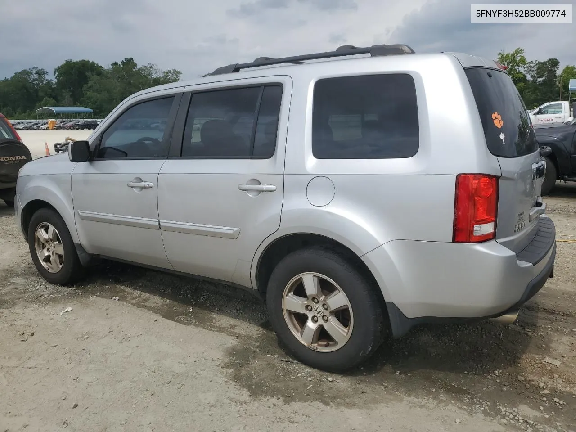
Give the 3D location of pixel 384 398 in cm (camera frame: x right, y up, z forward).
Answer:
(56, -104, 275)

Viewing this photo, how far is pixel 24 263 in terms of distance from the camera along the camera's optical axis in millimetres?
5531

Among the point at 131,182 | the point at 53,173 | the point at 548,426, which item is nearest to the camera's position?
the point at 548,426

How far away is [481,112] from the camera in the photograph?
2535 mm

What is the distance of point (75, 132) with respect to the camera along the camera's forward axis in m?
46.6

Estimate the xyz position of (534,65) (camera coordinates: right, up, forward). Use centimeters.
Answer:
(2964, 1802, 5759)

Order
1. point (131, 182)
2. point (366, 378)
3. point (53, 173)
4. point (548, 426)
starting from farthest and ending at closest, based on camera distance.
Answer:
point (53, 173)
point (131, 182)
point (366, 378)
point (548, 426)

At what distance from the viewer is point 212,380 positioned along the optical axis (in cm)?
298

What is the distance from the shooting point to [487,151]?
8.04ft

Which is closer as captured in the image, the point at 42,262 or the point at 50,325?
the point at 50,325

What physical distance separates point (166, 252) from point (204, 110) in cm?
112

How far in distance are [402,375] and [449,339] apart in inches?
24.2

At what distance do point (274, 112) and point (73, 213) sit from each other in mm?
2299

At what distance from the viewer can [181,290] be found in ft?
14.9

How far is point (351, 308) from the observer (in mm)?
2783

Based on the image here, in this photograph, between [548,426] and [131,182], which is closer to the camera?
[548,426]

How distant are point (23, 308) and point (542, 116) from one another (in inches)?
862

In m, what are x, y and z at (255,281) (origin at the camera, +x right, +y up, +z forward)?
(-0.22, -0.44, 3.26)

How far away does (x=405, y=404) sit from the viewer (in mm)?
2676

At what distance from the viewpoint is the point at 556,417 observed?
2514mm

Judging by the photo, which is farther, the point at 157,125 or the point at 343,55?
the point at 157,125

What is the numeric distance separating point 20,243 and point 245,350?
456 cm

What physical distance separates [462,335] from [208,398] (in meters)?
1.85
